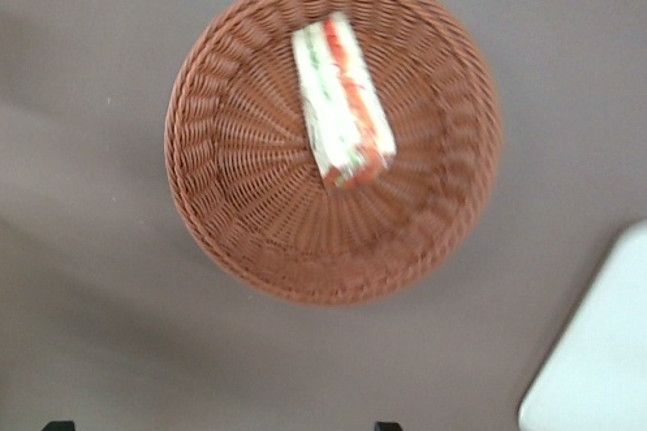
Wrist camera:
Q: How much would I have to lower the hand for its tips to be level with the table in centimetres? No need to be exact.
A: The tips are 38 cm up.
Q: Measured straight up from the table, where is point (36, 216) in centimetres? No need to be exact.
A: Its height is 0 cm.
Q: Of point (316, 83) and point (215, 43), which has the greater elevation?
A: Point (316, 83) is higher.
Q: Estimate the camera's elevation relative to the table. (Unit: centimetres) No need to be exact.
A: The camera is at 51 cm.
